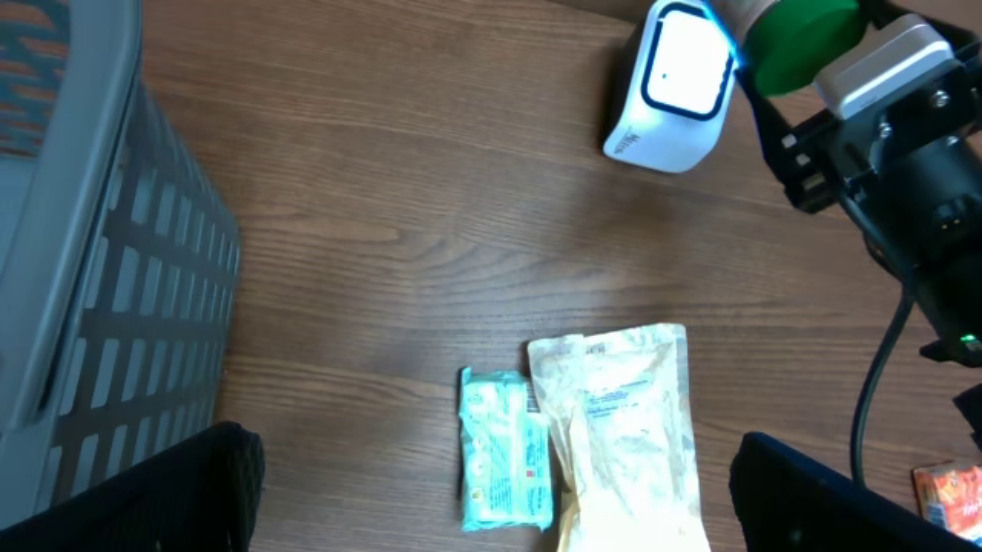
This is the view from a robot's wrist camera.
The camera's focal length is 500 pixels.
Q: If a tool sweeps the teal packet near (x=502, y=422) rightward in the camera image, does the teal packet near (x=502, y=422) get closer to the white barcode scanner?
A. no B. yes
A: B.
Q: Starting at the white barcode scanner and applying the offset to the teal packet near (x=502, y=422) twice, on which side of the teal packet near (x=502, y=422) do you land, right or left?
A. right B. left
A: B.
Q: If the photo is revealed on screen with an upward wipe, which of the teal packet near (x=502, y=422) or the white barcode scanner shows up first?
A. the teal packet B. the white barcode scanner
A: A.
Q: I want a half-size crop that excludes the part of the grey basket near (x=120, y=232). Which half do I discard, right or left?
A. left B. right
A: A.
